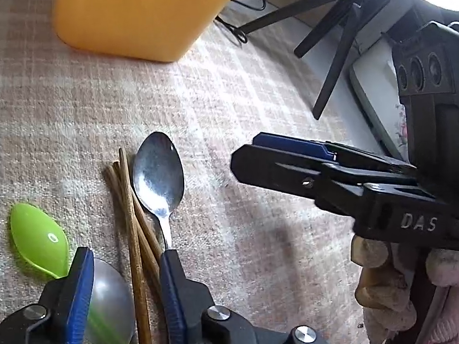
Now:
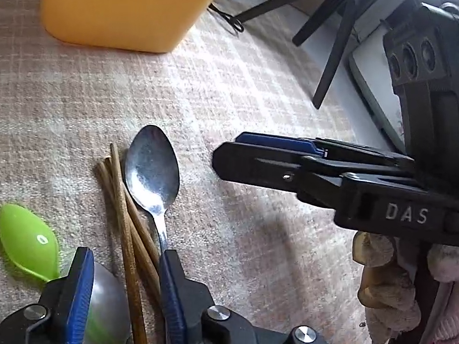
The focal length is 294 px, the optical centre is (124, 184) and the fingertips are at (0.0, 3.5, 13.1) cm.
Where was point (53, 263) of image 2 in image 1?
[63, 261]
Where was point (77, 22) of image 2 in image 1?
[89, 30]
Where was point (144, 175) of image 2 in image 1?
[151, 179]
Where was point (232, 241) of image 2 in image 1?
[232, 245]
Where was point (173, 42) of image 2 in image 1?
[180, 52]
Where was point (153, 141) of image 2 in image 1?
[160, 147]
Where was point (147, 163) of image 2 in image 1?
[153, 168]
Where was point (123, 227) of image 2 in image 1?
[131, 228]
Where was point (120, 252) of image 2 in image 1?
[126, 252]
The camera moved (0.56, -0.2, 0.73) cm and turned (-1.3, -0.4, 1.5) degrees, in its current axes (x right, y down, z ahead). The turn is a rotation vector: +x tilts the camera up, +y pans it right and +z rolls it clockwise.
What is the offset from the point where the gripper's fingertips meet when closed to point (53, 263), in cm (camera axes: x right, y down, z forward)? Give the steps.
Match in image 1: (63, 261)
Lens distortion: too large to triangulate
Depth by eye ≈ 13.2 cm
Right of the camera ≈ -3.4 cm
Down from the camera ≈ 3.7 cm
From the fingertips = (right, down, depth) − fingertips = (-3.4, 3.7, 13.2) − (0.0, 3.5, 13.1) = (-3.4, 0.2, 0.1) cm
If I closed now, would that point be between the fingertips? maybe
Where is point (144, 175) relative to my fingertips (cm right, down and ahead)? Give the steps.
Match in image 1: (151, 179)
Lens distortion: small
With the camera's turn undone = (151, 179) rotated by (1.3, 0.4, -1.5) degrees = (153, 172)
Disparity in x = 153 − 144 = 9 px, too small to triangulate
Depth by eye ≈ 16.8 cm
Right of the camera = (x − centre x) × depth ÷ focal length = (144 − 124) × 16.8 ÷ 294 = 1.1 cm
Down from the camera = (y − centre y) × depth ÷ focal length = (175 − 184) × 16.8 ÷ 294 = -0.5 cm
From the fingertips = (right, down, depth) − fingertips = (1.1, -0.5, 16.8) − (0.0, 3.5, 13.1) = (1.1, -4.0, 3.7) cm
If I closed now, would that point be between the fingertips? no
